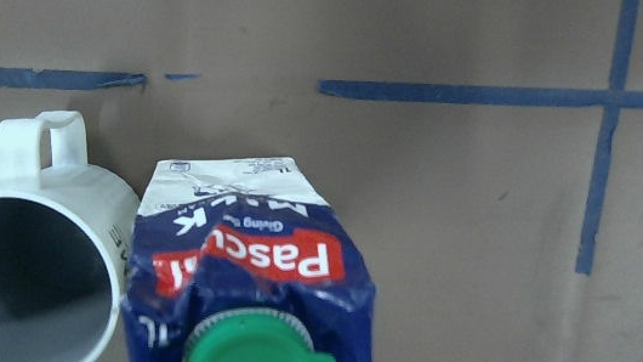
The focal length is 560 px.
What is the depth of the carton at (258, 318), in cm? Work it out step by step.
Real span ≈ 5.8 cm
Edges: (126, 325), (373, 313)
Span in pixels = sqrt((373 - 126)^2 + (325 - 313)^2) = 247 px
Depth = focal length * real span / span in pixels = 560 * 5.8 / 247 = 13.1 cm
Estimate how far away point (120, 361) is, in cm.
33.4
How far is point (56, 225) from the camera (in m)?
0.309
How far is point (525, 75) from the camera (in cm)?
30.7
